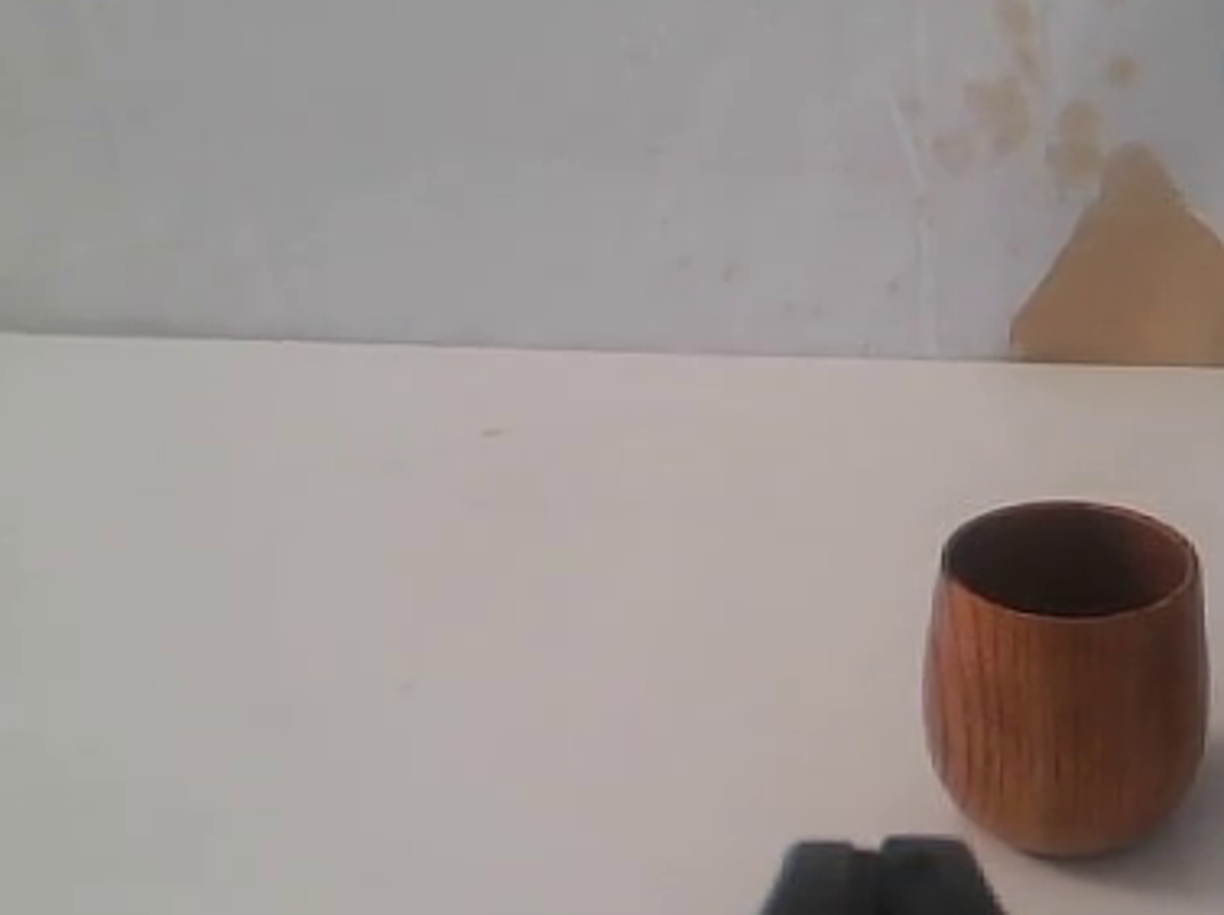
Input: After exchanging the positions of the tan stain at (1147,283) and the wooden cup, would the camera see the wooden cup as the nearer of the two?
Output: No.
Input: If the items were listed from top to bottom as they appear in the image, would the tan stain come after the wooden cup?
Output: No.
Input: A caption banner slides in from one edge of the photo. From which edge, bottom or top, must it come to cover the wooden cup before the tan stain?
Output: Bottom.
